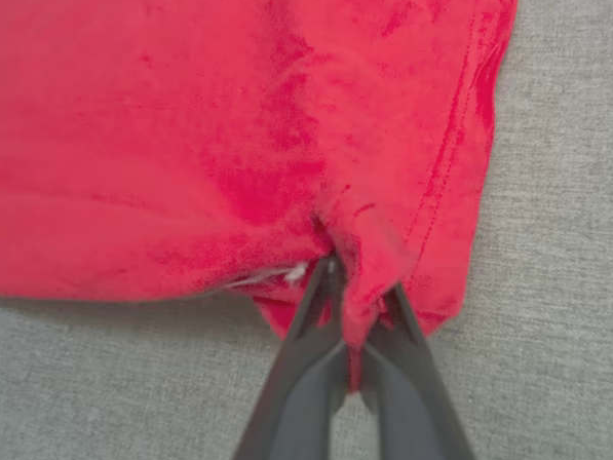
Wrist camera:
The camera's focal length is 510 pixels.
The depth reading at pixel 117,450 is 17.6cm.
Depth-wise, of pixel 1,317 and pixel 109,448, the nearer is pixel 109,448.
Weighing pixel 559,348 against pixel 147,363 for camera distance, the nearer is pixel 559,348.
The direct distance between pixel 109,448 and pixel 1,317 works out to 7.5cm.
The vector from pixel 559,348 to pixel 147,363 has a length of 13.4cm.
